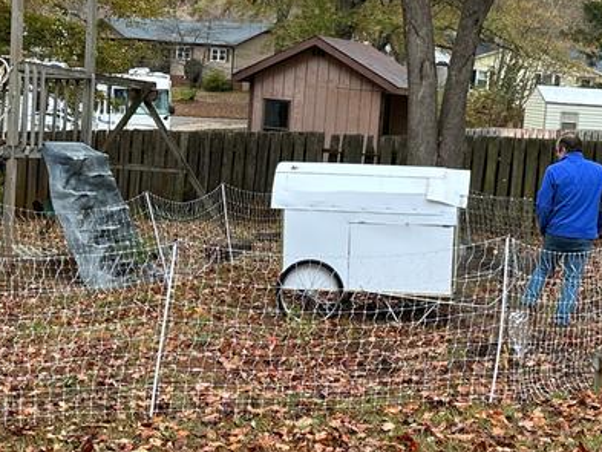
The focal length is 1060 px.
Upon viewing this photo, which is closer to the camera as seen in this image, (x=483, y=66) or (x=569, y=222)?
(x=569, y=222)

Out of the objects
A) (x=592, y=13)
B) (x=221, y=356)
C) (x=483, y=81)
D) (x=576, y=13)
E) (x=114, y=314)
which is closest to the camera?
(x=221, y=356)

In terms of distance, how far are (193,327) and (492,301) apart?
294 cm

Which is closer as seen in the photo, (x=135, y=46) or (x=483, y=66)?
(x=135, y=46)

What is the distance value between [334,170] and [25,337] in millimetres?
2949

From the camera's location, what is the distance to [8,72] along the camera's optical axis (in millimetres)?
12217

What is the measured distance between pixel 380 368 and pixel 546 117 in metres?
33.4

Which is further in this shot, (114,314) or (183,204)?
(183,204)

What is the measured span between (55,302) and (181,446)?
189 inches

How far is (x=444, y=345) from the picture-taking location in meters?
8.31

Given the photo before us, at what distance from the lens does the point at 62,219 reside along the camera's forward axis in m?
11.6

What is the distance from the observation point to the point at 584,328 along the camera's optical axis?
853 cm

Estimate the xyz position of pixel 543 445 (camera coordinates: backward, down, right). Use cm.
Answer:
(-568, 118, 131)

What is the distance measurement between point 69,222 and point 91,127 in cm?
277

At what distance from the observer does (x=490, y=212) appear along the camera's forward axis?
51.7 ft

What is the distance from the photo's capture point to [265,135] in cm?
1818

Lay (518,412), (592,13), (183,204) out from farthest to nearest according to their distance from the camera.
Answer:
(592,13) → (183,204) → (518,412)

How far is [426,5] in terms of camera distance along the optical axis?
13138 millimetres

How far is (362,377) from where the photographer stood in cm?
742

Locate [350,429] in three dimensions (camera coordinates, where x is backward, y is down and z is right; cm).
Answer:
(-623, 120, 29)

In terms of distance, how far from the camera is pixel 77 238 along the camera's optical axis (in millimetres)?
11369

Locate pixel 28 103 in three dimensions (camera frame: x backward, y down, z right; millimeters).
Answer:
(-12444, -1433, -3180)

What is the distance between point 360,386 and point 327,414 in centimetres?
62
